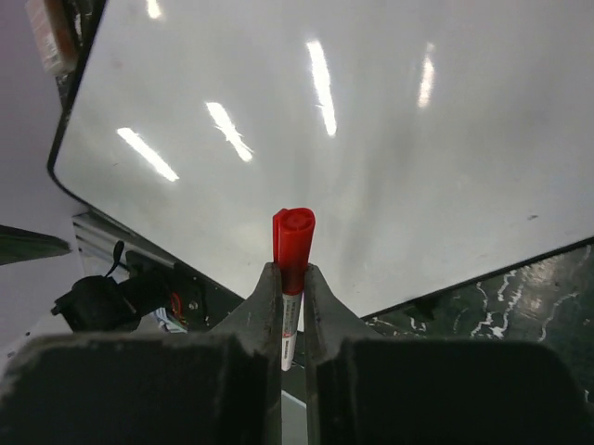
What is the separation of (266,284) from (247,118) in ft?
0.44

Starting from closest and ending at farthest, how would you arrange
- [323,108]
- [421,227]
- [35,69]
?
[323,108], [421,227], [35,69]

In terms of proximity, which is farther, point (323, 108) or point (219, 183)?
point (219, 183)

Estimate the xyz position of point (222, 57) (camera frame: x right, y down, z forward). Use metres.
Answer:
(-0.042, -0.090, 0.192)

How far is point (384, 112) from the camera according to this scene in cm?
19.2

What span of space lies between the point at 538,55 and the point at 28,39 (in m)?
0.75

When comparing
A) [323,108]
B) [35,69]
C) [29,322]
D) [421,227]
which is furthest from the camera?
[29,322]

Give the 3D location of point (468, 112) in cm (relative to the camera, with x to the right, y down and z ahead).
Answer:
(8.3, -5.6, 17.9)

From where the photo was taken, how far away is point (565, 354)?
0.28 m

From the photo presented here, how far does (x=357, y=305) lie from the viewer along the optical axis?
33.5 cm

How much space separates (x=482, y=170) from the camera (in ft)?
0.66

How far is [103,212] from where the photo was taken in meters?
0.32

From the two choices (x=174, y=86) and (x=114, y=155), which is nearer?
(x=174, y=86)

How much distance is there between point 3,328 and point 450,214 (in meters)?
0.83

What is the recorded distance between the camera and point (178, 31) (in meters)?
0.18

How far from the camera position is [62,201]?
706 millimetres

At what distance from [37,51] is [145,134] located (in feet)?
1.82

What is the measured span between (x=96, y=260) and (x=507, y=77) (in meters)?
0.78

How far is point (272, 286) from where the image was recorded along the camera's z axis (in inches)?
4.63

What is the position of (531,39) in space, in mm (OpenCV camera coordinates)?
(95, -77, 147)

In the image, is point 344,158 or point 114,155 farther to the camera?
point 114,155

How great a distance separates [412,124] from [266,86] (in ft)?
0.27

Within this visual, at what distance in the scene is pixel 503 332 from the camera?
0.30 metres
